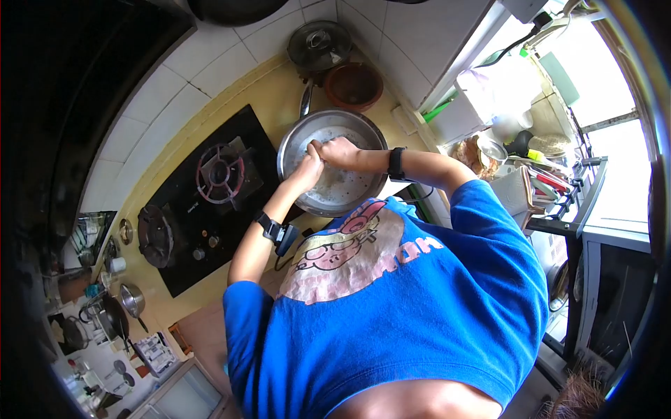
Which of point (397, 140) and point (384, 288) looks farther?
point (397, 140)

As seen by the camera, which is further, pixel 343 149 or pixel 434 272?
pixel 343 149

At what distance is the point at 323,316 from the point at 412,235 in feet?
0.449

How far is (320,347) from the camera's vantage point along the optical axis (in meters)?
0.177

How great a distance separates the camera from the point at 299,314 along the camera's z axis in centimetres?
21.7

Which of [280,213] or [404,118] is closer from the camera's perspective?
[280,213]

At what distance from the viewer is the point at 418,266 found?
20.5 centimetres

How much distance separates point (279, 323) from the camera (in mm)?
216

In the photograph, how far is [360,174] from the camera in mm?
575

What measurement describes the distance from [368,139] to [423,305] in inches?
19.12

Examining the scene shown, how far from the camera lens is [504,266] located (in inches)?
6.12

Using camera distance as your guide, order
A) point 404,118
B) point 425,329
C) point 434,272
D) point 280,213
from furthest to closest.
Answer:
point 404,118, point 280,213, point 434,272, point 425,329

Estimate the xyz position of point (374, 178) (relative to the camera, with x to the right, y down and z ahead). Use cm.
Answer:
(9.6, -9.0, 58.5)

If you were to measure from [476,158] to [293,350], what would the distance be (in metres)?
0.774

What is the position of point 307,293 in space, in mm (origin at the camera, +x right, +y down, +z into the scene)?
(-37, 98, 238)

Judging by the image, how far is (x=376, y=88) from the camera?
0.516 m

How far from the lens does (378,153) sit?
449mm

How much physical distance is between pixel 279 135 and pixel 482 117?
551 mm

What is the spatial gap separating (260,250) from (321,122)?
41.1cm

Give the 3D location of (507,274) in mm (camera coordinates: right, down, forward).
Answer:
(157, 60, 148)

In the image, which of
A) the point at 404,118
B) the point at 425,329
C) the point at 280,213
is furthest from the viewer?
the point at 404,118

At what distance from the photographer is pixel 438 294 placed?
0.171 meters

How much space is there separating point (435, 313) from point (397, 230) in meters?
0.126
